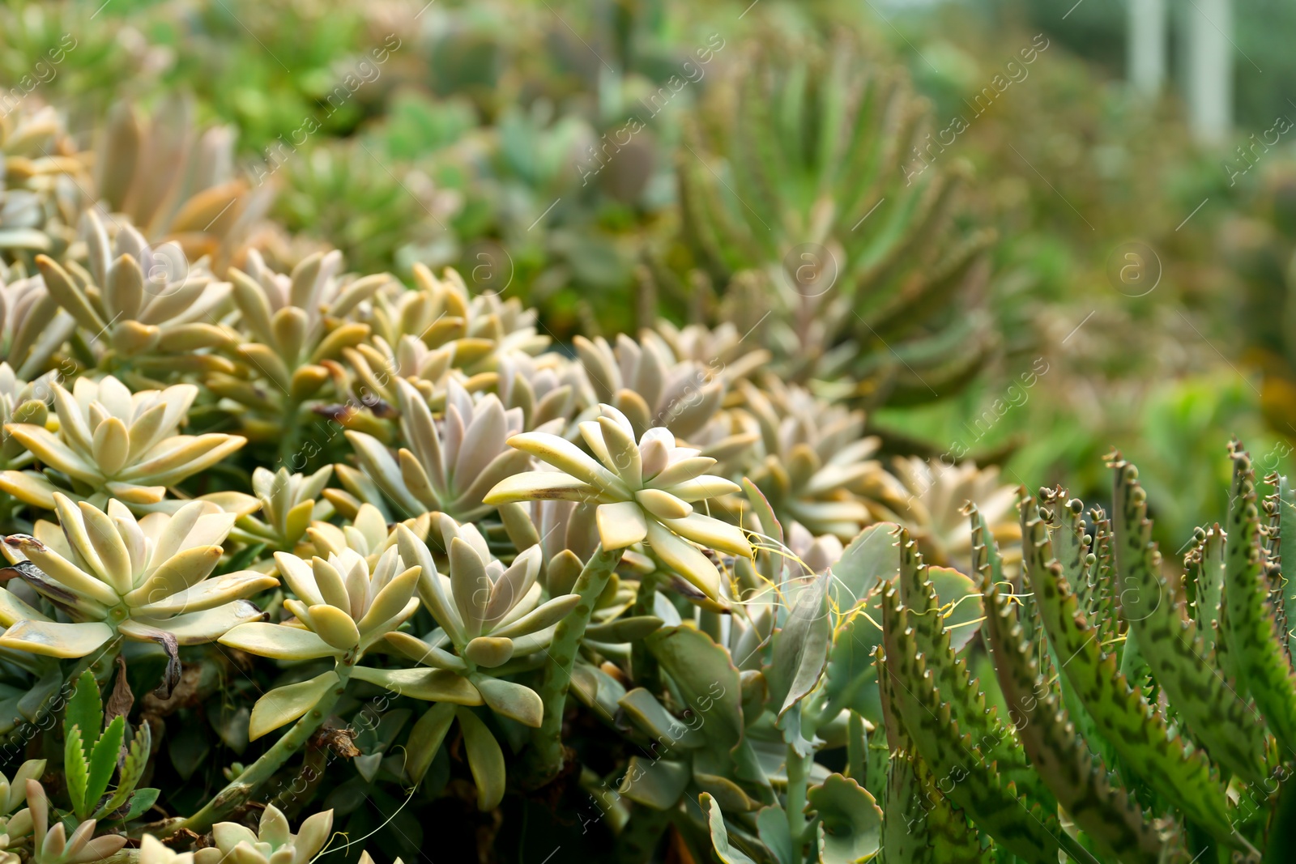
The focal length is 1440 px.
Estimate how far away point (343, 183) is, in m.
1.116
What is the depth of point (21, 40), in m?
1.148
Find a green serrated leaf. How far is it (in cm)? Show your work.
Position in the image: (1178, 641)
Edges: (1111, 462), (1251, 781)
Apparent size = sqrt((1251 - 1111)**2 + (781 - 462)**2) = 348 px
Real size ~ 12.2 cm
Distance = focal length * real size / apparent size = 1440 * 12.2 / 348 = 50.5 cm
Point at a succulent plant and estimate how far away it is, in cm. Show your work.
Position in the image: (833, 222)
Edges: (745, 56), (930, 397)
Apparent size = sqrt((930 - 745)**2 + (397 - 56)**2) = 388 px
Real size ~ 33.4 cm
Distance = focal length * real size / apparent size = 1440 * 33.4 / 388 = 124.0 cm
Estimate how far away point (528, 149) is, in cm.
130.2
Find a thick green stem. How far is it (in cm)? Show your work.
Position in the image: (565, 663)
Edges: (535, 785), (599, 546)
Apparent size = sqrt((599 - 535)**2 + (785 - 546)**2) = 247 px
Real size ~ 9.5 cm
Distance = focal length * real size / apparent size = 1440 * 9.5 / 247 = 55.4 cm
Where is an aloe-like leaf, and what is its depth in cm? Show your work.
Position in the image: (1121, 704)
Edges: (976, 514), (1228, 841)
Apparent size = sqrt((1228 - 976)**2 + (841 - 514)**2) = 413 px
Real size ~ 14.3 cm
Distance = focal length * real size / apparent size = 1440 * 14.3 / 413 = 49.9 cm
